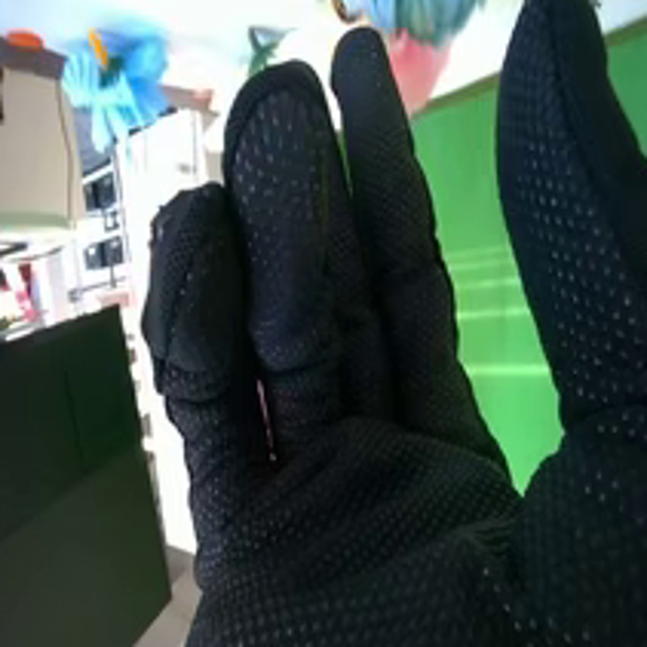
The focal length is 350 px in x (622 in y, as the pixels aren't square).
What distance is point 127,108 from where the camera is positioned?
0.515 ft

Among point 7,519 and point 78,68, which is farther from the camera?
point 7,519

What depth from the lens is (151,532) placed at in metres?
0.694

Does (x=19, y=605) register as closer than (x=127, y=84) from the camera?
No

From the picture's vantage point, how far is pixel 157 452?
3721 millimetres

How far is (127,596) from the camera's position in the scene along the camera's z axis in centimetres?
64.2

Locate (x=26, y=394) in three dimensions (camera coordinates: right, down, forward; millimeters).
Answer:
(-456, 61, 538)

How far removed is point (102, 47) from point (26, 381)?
1.769 feet

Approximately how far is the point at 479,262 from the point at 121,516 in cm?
75.4

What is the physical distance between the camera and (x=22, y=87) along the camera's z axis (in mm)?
1656

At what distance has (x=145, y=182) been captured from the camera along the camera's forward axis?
3.100 meters

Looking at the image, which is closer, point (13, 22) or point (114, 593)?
point (13, 22)

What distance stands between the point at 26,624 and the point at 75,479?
0.403 feet

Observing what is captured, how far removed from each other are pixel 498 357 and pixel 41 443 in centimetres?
83.0

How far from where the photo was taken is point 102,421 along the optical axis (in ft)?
2.060

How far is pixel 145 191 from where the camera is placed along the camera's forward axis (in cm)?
311.3

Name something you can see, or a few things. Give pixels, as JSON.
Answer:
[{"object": "pink flower", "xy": [421, 72]}]

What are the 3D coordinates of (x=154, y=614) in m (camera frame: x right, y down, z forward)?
(-0.332, 0.323, 0.686)
